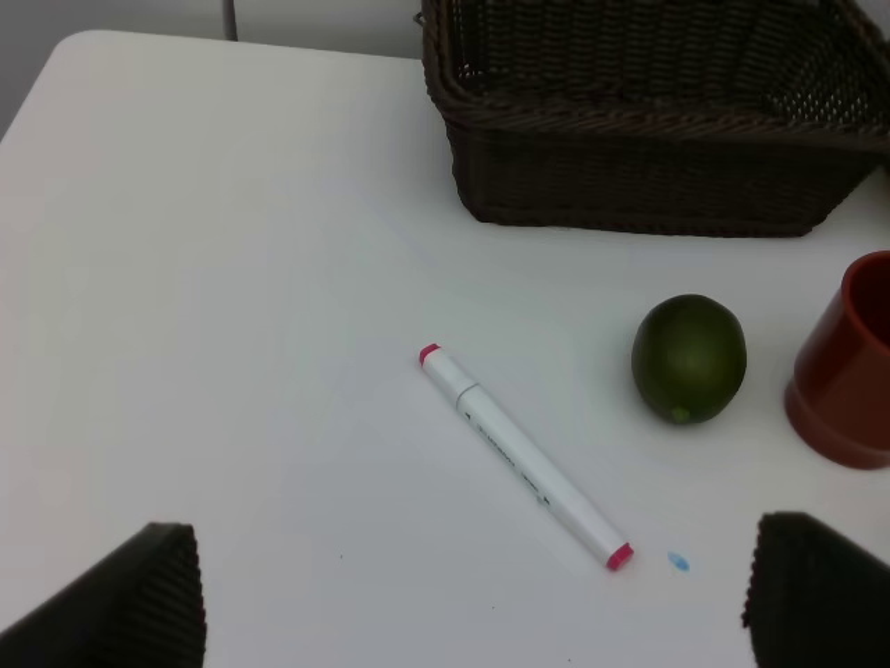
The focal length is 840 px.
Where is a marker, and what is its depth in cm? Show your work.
Position in the image: (522, 457)
Opposite edges: (421, 350), (624, 564)
Apparent span = √((624 - 421)² + (564 - 350)²) = 295 px
Physical span ≈ 15.9 cm
Depth = focal length · physical span / apparent span = 840 · 15.9 / 295 = 45.3 cm
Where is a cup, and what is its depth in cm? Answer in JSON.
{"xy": [848, 368], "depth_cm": 41.2}
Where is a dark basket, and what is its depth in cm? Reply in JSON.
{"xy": [640, 125], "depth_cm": 45.9}
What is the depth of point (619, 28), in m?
0.631
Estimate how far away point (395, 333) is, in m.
0.501
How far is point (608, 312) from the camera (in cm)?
53.1
